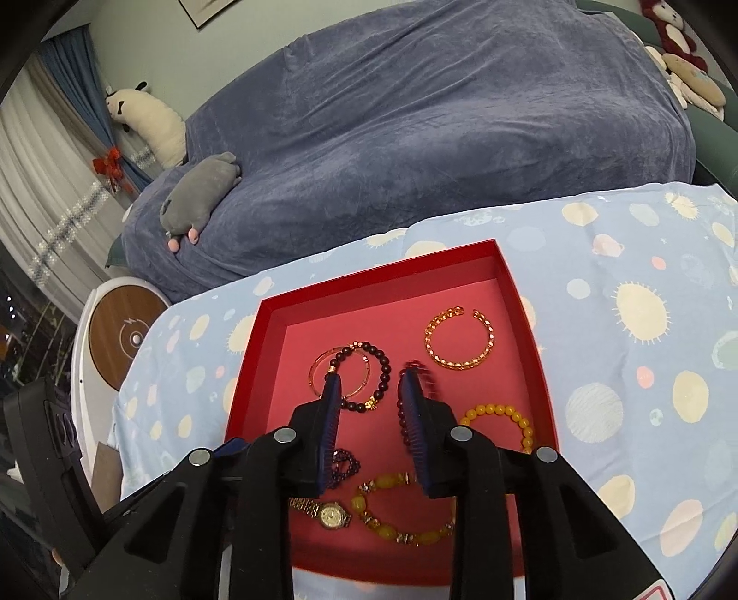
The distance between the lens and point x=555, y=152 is 543mm.
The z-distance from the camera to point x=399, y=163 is 666mm.
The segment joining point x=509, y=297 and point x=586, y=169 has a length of 688mm.
